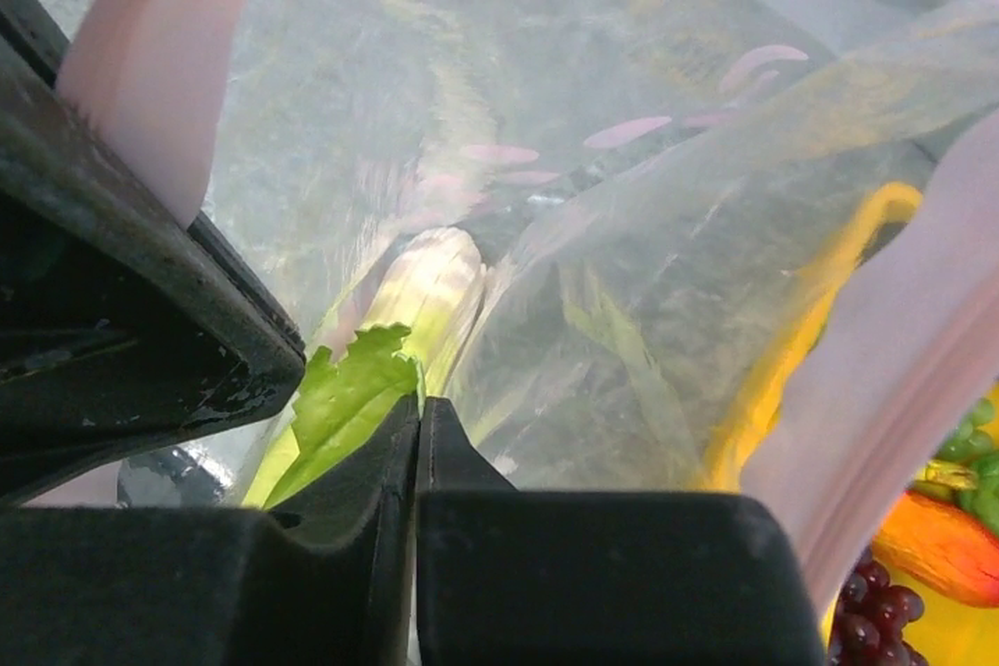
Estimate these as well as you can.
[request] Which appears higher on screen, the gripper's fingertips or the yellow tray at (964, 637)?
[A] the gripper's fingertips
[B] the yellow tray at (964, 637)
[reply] A
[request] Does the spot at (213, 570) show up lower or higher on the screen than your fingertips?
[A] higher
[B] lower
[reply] B
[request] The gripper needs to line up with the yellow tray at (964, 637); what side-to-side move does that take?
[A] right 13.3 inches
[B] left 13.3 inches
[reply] A
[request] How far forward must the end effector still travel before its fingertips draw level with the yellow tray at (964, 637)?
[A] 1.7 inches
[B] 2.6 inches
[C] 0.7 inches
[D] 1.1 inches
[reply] C
